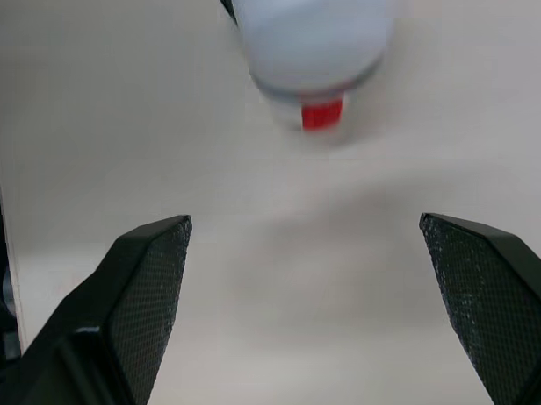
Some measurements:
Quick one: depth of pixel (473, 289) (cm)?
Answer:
7.6
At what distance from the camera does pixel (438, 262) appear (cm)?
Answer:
9.3
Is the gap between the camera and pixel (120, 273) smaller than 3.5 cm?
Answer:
no
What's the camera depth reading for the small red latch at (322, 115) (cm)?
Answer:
14.0
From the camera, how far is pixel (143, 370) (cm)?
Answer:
6.8
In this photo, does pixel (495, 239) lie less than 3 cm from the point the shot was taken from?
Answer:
no
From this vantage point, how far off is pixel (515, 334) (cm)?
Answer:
6.3
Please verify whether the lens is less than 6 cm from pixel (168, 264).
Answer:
no
